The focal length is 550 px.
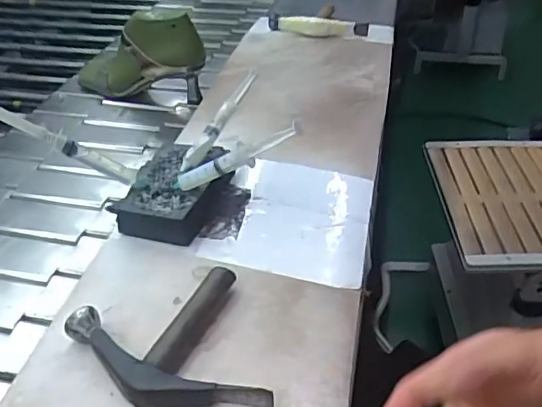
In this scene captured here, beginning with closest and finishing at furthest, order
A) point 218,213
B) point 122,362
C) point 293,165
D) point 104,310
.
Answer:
point 122,362 < point 104,310 < point 218,213 < point 293,165

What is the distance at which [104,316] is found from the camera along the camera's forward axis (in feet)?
1.524

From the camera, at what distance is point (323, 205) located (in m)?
0.575

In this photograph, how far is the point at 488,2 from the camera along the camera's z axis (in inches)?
94.39

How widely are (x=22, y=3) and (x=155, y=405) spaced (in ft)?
4.004

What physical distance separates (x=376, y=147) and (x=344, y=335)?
0.944ft

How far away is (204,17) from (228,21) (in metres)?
0.059

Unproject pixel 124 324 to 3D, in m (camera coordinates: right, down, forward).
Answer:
(-0.123, 0.101, 0.459)

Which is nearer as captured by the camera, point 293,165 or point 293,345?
point 293,345

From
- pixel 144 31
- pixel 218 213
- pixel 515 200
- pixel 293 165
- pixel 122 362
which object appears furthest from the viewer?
pixel 515 200

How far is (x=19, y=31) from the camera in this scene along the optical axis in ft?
3.865

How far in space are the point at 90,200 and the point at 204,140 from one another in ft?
0.657

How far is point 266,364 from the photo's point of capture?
422 millimetres

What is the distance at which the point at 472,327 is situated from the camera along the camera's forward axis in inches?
44.62

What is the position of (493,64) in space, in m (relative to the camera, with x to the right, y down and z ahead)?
(1.006, -0.625, 2.494)

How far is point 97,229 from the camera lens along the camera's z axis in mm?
638

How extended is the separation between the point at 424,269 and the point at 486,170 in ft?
1.187

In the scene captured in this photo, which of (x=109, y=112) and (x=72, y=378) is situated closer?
(x=72, y=378)

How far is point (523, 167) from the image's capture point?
1094 millimetres

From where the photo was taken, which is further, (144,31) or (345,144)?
(144,31)

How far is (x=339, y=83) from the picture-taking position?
80.5 centimetres

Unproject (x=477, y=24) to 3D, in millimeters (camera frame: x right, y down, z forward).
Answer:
(902, -778, 2410)

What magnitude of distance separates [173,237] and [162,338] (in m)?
0.127
